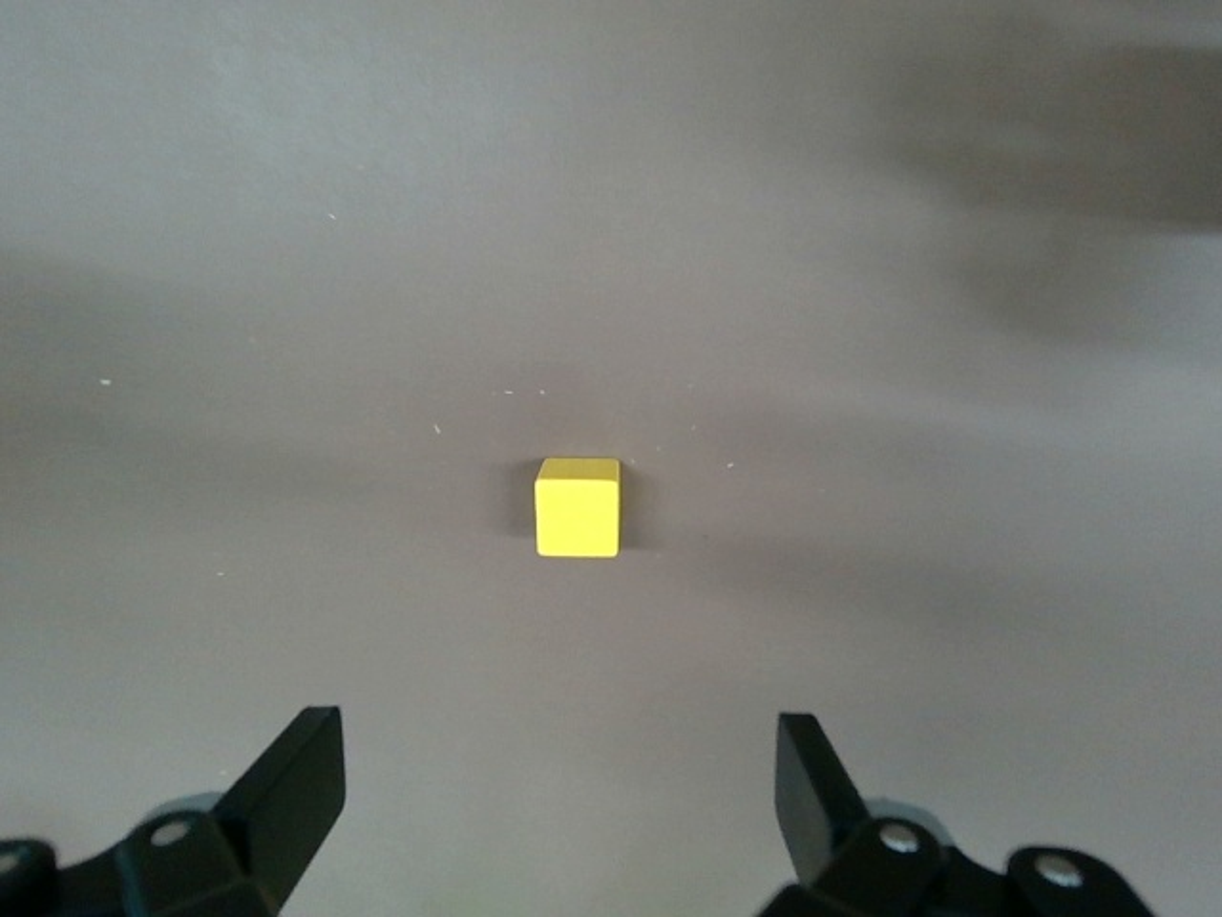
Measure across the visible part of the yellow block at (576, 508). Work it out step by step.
True span ≈ 4.9 cm
Endpoints: (537, 508), (619, 508)
Apparent span = 619 − 537 = 82 px
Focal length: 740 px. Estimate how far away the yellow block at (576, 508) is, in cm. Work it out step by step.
Distance from the camera = focal length × true span ÷ apparent span = 740 × 4.9 ÷ 82 = 44.2 cm
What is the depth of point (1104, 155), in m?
0.425
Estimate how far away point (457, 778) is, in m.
0.565
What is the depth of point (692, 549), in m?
0.504
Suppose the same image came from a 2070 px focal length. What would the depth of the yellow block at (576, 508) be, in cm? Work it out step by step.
Distance from the camera = focal length × true span ÷ apparent span = 2070 × 4.9 ÷ 82 = 123.7 cm
